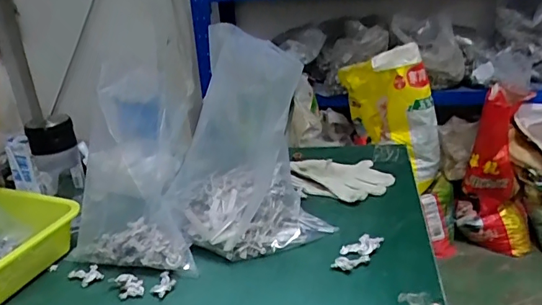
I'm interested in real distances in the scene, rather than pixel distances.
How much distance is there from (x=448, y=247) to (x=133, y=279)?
1565 millimetres

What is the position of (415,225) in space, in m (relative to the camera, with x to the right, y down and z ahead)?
(0.216, 0.110, 0.706)

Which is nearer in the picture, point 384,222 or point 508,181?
point 384,222

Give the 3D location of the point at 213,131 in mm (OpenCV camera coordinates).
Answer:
(-91, -33, 740)

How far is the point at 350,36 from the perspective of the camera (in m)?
2.318

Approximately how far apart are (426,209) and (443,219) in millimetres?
88

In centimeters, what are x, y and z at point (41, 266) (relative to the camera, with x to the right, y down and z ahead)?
(-32.7, 16.2, 67.4)

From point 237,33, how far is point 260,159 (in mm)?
198

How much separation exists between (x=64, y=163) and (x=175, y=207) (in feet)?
0.697

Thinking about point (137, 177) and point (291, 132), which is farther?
point (291, 132)

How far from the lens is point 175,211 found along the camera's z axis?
27.06 inches

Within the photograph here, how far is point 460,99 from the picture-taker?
1.962 m

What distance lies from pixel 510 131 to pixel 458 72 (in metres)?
0.356

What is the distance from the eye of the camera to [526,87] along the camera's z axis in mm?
1928

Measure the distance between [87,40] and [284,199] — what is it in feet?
5.581

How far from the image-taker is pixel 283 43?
233.3cm

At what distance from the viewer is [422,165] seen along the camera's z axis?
1834mm

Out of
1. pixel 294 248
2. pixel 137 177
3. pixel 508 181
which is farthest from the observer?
pixel 508 181

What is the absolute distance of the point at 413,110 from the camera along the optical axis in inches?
72.04

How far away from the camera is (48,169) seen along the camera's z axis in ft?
2.452

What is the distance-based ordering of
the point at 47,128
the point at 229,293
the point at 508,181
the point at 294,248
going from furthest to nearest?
the point at 508,181 → the point at 47,128 → the point at 294,248 → the point at 229,293

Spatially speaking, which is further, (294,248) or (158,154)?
(158,154)

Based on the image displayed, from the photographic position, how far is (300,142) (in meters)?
1.882
